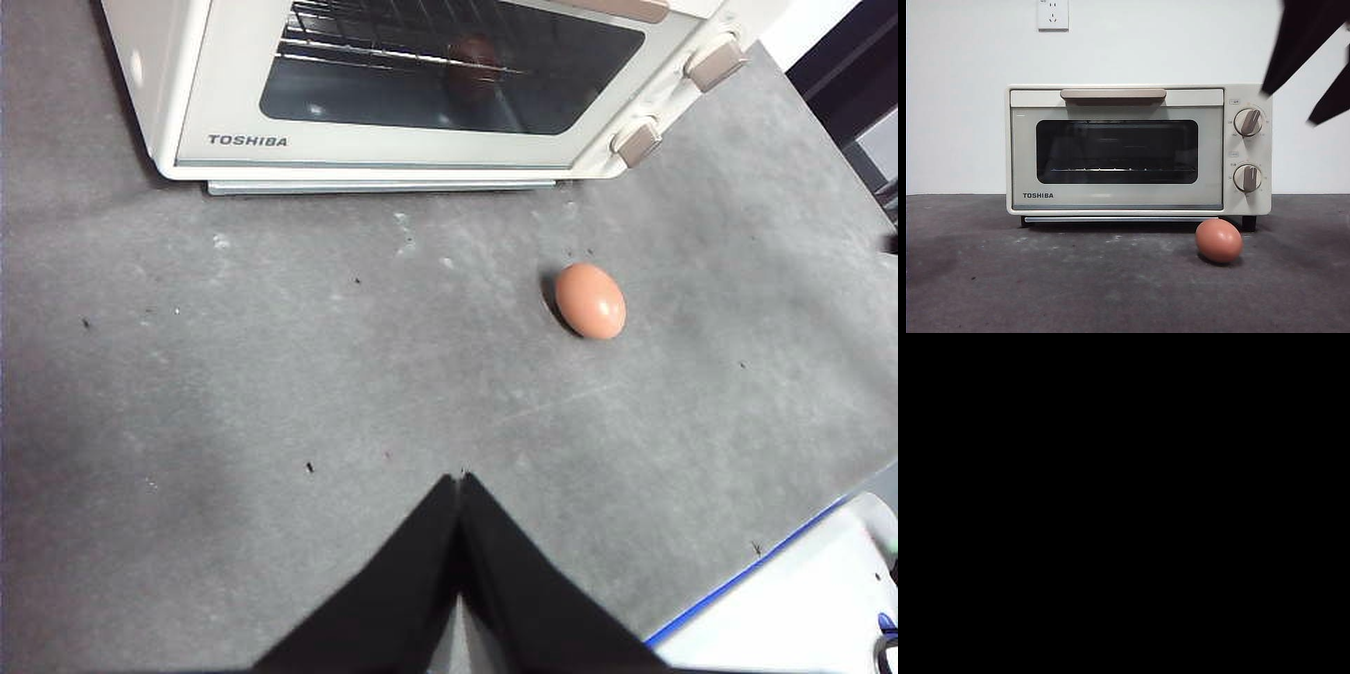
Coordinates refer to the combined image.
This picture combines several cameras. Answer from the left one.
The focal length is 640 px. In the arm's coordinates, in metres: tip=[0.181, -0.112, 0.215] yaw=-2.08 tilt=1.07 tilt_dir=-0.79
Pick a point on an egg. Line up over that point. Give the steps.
Egg: at (589, 299)
Going straight down, the gripper lands at: (254, 671)
Error right in the image ≈ 0.182 m
Error up in the image ≈ 0.242 m
Image right, in the arm's axes = (cos(yaw), sin(yaw)) = (cos(-2.08), sin(-2.08)) = (-0.487, -0.873)
Image up, in the arm's axes = (-sin(yaw), cos(yaw)) = (0.873, -0.487)
Move = error right * image right + error up * image up = 0.182 * (-0.487, -0.873) + 0.242 * (0.873, -0.487) = (0.123, -0.277) m
Target = tip + move = (0.181, -0.112) + (0.123, -0.277) = (0.304, -0.389) m
Distance to move = sqrt(0.123^2 + (-0.277)^2) = 0.303 m
Lined up already (within 0.02 m)? 0.303 >= 0.02, so no
